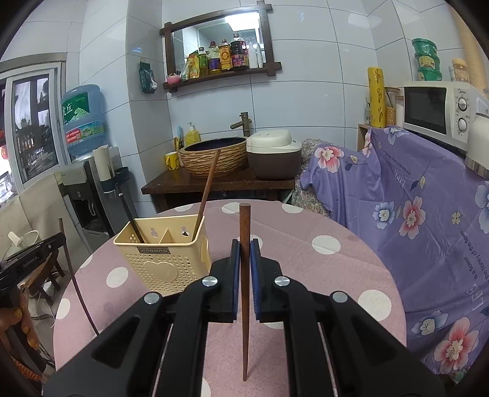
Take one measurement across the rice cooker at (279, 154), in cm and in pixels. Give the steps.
Actual size ≈ 22.5 cm
Opposite edges: (247, 154), (301, 154)
Size in pixels = 301 − 247 = 54 px
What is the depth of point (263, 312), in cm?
6.2
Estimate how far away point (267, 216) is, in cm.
54.3
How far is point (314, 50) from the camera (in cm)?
84.8
